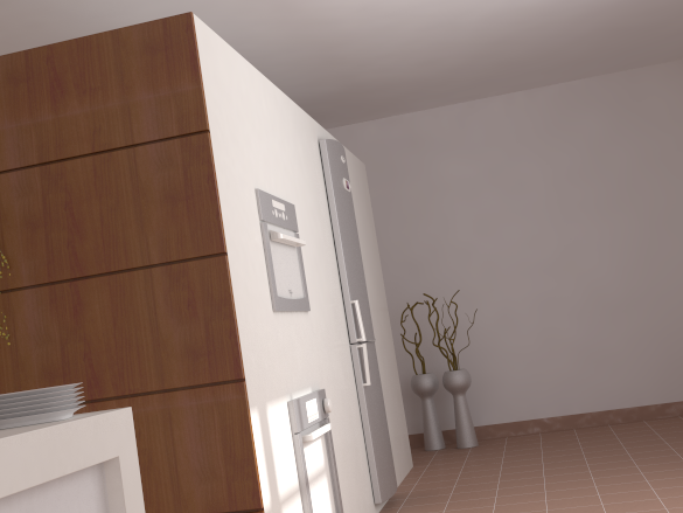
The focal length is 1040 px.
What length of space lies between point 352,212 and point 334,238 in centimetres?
36

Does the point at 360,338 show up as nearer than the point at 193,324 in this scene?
No

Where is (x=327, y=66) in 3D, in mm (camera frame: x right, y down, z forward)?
(-85, -1143, 6196)

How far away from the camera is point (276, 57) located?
5834 mm

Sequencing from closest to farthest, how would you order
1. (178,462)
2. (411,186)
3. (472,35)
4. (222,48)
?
(178,462) → (222,48) → (472,35) → (411,186)

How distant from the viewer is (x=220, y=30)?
5177 millimetres

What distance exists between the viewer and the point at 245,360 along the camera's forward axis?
3.29 metres

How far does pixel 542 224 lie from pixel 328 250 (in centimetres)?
309

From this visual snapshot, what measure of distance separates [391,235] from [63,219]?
4.75 m

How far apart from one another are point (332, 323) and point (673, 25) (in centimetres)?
325

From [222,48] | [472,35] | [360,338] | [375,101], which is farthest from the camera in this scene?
[375,101]

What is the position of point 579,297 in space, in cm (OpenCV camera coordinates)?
(172, 29, 768)

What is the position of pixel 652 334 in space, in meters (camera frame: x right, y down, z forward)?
(2.20, 0.55, 7.58)

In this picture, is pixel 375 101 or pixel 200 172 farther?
pixel 375 101

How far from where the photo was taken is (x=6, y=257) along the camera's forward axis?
3.40m

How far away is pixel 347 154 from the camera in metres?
6.22

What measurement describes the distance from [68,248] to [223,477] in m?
0.90

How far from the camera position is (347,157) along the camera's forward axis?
6205 mm

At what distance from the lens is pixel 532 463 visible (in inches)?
244

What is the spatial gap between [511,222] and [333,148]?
2758 mm

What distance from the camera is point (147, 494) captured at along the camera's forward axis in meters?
3.27

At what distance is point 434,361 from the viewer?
25.7 ft

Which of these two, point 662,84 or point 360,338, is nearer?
point 360,338
